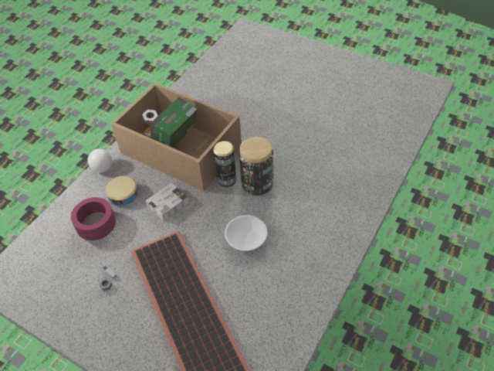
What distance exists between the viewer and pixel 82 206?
1.366 m

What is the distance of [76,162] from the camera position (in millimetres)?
2493

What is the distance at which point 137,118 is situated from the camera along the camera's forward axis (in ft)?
5.043

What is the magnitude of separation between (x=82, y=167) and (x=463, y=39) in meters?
2.210

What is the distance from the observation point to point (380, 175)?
57.03 inches

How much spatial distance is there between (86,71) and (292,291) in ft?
7.150

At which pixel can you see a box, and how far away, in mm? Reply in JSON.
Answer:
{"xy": [167, 202], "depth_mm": 1387}

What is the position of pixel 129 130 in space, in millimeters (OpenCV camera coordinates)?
(-324, -152, 1434)

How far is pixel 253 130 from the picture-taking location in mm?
1584

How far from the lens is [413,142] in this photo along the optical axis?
152.2 centimetres

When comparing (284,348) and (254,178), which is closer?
(284,348)

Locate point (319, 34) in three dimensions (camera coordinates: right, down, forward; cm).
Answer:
(42.5, -88.9, 307.0)

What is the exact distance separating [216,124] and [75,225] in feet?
1.601

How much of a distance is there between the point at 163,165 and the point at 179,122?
0.129m

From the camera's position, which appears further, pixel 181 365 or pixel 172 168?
pixel 172 168

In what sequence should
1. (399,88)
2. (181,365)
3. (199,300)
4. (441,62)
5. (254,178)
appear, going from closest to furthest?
(181,365) < (199,300) < (254,178) < (399,88) < (441,62)

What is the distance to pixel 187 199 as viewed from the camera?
55.22 inches

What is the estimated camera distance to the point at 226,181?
4.657 feet

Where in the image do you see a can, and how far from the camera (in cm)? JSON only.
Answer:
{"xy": [225, 164], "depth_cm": 136.6}
